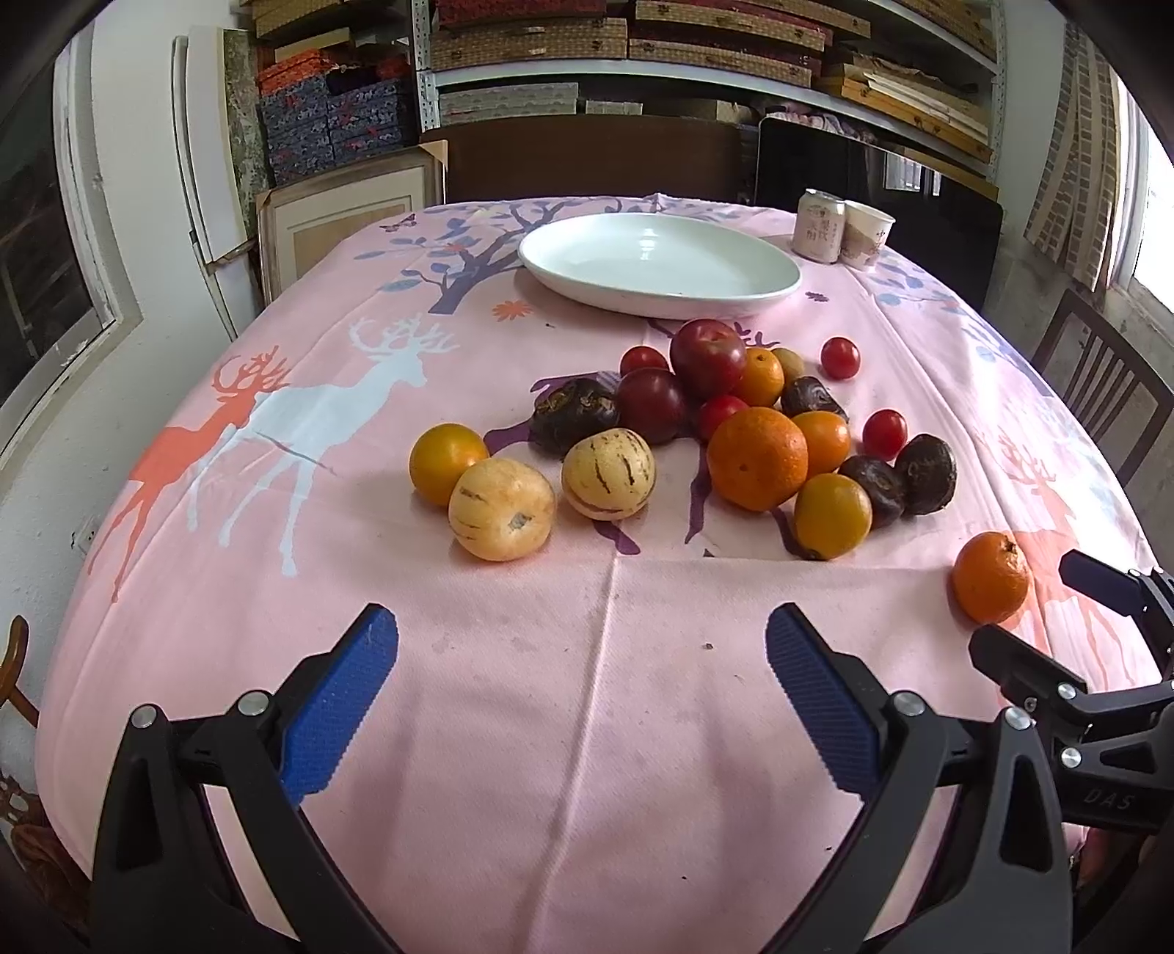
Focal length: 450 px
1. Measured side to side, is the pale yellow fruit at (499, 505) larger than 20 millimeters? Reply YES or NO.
YES.
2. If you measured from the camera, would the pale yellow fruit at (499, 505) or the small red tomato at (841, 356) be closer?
The pale yellow fruit is nearer the lens.
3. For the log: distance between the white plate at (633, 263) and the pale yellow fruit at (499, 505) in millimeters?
Around 334 millimeters, point to point.
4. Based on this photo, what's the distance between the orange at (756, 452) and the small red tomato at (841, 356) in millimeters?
Roughly 160 millimeters in a straight line.
